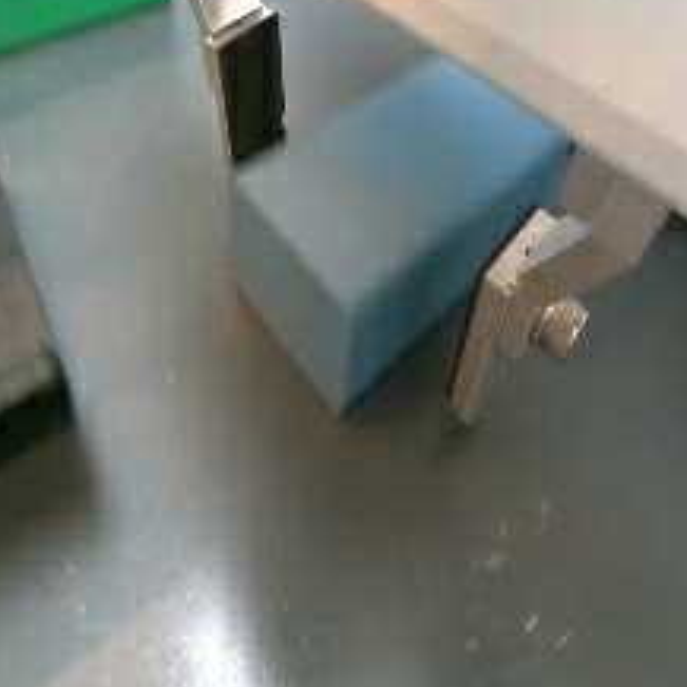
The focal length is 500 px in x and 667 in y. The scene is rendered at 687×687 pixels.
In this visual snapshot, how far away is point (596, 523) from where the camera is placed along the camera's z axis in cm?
12.8

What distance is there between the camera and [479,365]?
121 millimetres

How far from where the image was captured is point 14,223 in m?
0.160

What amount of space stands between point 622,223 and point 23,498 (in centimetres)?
13.6

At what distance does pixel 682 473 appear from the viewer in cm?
13.8

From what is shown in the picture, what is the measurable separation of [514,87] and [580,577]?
0.091m

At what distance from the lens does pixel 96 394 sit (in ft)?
0.432

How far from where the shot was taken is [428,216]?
5.21 inches

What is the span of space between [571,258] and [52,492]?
0.123m

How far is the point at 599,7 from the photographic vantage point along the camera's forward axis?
0.207 feet

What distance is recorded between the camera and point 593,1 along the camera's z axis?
6.3 centimetres

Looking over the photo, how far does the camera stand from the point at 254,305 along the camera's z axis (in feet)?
0.499

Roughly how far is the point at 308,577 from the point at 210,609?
2.3 cm

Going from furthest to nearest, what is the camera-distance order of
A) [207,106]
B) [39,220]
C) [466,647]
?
1. [207,106]
2. [39,220]
3. [466,647]

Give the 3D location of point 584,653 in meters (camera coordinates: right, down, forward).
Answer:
(0.055, 0.053, 0.112)

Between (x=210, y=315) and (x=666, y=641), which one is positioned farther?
(x=210, y=315)

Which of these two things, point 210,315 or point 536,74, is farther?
point 210,315

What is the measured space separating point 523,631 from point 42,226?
169mm

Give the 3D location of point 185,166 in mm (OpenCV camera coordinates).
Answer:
(-59, -50, 183)

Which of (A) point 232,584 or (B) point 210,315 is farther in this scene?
(B) point 210,315

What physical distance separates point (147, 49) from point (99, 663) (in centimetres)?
19.6

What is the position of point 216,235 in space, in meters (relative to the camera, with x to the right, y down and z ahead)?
(-0.043, -0.027, 0.166)

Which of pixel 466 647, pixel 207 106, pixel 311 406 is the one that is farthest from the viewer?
pixel 207 106
